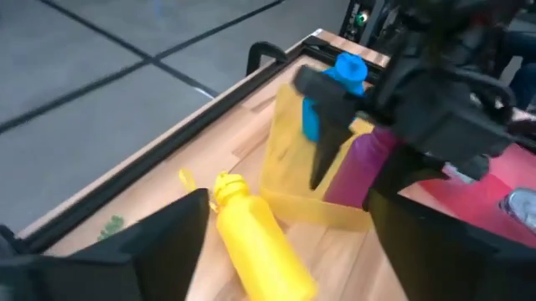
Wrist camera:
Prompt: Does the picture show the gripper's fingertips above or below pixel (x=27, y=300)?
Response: Above.

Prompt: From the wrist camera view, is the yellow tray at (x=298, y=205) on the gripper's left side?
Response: No.

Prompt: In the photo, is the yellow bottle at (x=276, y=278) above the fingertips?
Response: No.

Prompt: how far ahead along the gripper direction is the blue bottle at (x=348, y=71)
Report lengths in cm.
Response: Roughly 30.3 centimetres.

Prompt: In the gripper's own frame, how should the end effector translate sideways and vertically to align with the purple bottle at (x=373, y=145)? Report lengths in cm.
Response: Right: 10.7 centimetres; down: 4.3 centimetres.

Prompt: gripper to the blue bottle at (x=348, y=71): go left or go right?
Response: Right.

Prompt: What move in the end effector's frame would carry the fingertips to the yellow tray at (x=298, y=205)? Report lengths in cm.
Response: Right: 2.8 centimetres; down: 13.5 centimetres; forward: 22.3 centimetres.

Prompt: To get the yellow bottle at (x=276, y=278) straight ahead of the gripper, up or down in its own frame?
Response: Down.

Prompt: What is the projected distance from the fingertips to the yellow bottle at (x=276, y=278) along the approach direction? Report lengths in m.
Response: Roughly 0.121 metres.

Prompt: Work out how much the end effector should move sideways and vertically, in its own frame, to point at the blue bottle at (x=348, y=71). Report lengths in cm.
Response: Right: 10.0 centimetres; up: 3.3 centimetres.

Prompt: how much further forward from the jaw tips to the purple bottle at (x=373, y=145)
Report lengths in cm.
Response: Roughly 19.8 centimetres.

